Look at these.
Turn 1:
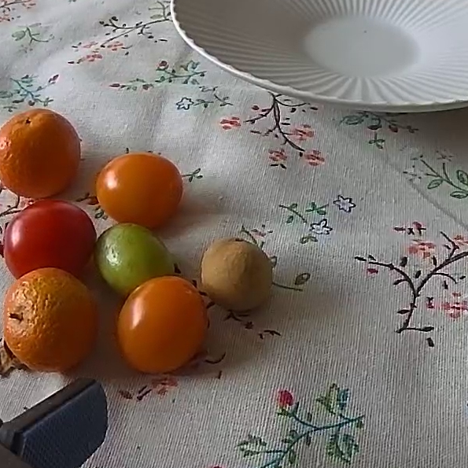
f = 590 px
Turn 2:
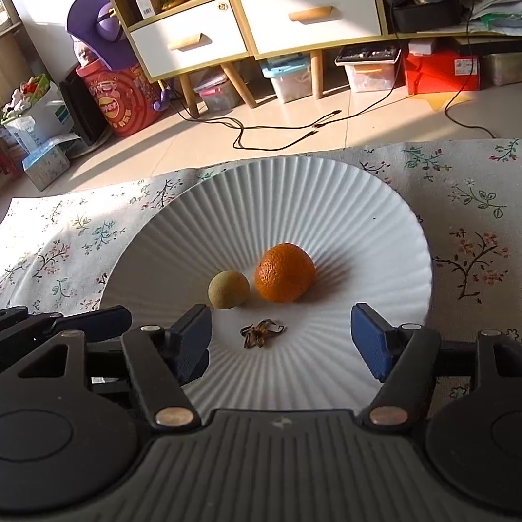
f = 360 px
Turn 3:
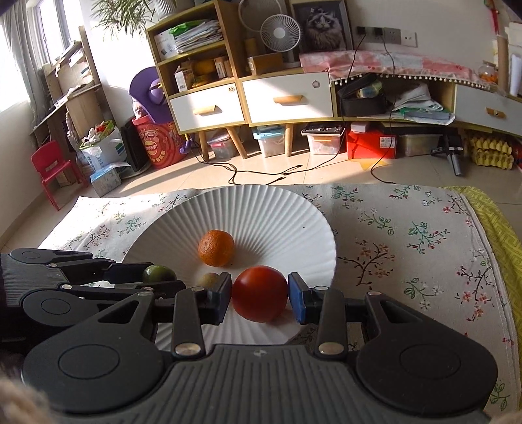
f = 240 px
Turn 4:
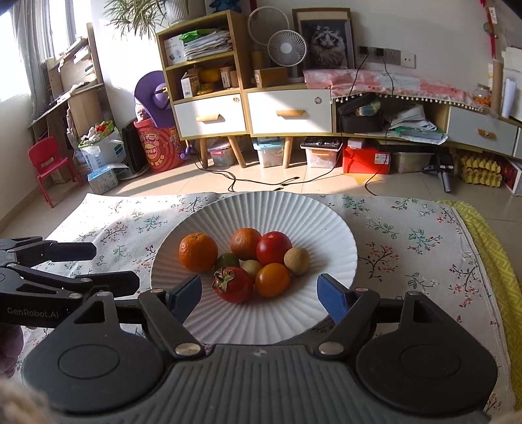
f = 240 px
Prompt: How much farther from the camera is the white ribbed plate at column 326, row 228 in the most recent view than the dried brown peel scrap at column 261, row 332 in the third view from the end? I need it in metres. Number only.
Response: 0.042

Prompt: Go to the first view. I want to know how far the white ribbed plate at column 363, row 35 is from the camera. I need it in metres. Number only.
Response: 0.336

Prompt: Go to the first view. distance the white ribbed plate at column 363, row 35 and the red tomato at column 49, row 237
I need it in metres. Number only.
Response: 0.222

